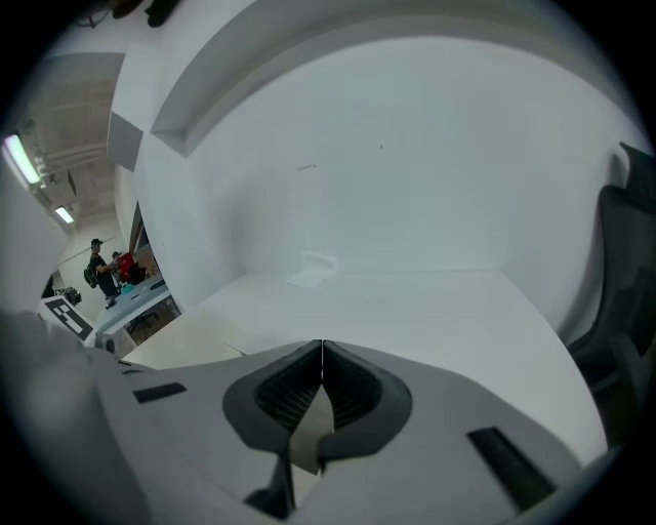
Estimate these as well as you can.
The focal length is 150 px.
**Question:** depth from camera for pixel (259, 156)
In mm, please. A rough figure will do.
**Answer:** 356 millimeters

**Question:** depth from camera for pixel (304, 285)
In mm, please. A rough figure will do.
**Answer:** 387 millimeters

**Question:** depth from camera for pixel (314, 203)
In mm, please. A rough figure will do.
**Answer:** 359 millimeters

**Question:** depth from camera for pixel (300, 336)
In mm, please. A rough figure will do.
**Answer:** 236 millimeters

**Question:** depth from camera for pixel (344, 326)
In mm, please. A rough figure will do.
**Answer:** 240 millimeters

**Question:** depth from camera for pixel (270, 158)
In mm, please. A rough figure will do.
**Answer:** 349 millimeters

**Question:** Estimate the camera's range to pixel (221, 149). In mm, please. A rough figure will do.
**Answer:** 386 millimeters

